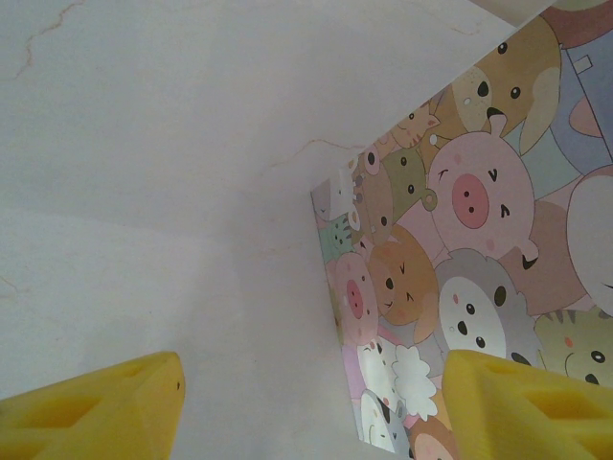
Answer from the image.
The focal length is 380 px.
1. Give me the range from the camera to the spot at (79, 21). Reply in plain English.
It's 11.1 inches away.
2. Between the spot at (322, 175) and the spot at (447, 348), how far is it? Reply in plain English.
About 7.5 inches, straight-line.
3. Find which of the spot at (353, 225) and the spot at (447, 348) lies farther from the camera. Reply in plain English.
I'd go with the spot at (353, 225).
4. distance camera the spot at (471, 286)
Reply in plain English.
7.3 inches from the camera.
5. Please give distance of the spot at (471, 286) from the spot at (79, 21). Reply in plain English.
Approximately 12.9 inches.
6. Which is at a greater distance from the camera, the spot at (430, 438) or the spot at (319, 190)? Reply in plain English.
That's the spot at (319, 190).
7. The spot at (322, 175) is how far from the camera? Reply in plain English.
Roughly 13.5 inches from the viewpoint.
8. Work out how far the spot at (319, 190) is from the spot at (353, 225). Reply in plain English.
~2.3 inches
